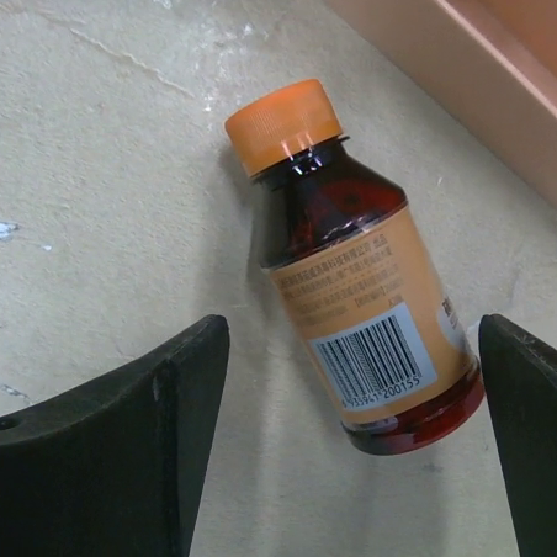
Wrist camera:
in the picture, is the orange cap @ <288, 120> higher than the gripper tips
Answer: Yes.
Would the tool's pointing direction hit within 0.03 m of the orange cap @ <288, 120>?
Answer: No
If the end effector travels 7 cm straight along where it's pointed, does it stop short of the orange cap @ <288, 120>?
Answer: No
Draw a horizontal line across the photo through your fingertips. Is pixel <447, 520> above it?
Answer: No.
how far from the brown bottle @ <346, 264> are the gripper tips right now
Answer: It measures 26 mm.
